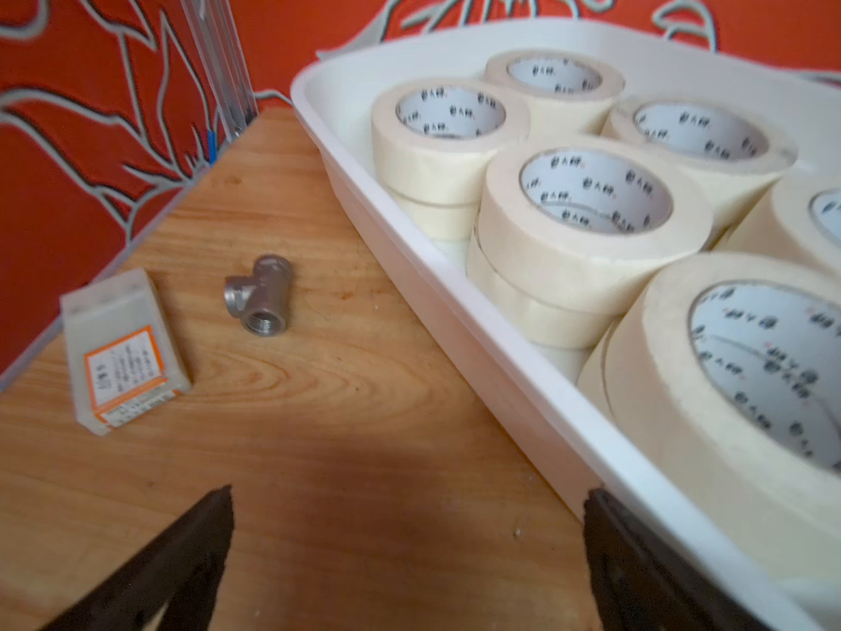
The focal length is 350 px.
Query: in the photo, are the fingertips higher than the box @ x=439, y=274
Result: No.
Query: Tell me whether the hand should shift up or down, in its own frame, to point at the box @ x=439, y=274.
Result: Move the gripper up.
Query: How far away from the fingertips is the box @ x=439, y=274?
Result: About 74 millimetres from the box @ x=439, y=274.
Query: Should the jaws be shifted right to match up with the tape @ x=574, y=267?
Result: yes
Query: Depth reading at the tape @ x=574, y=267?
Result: It's roughly 172 millimetres from the lens.
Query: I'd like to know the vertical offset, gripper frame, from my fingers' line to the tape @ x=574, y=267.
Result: 26 millimetres up in the wrist view.
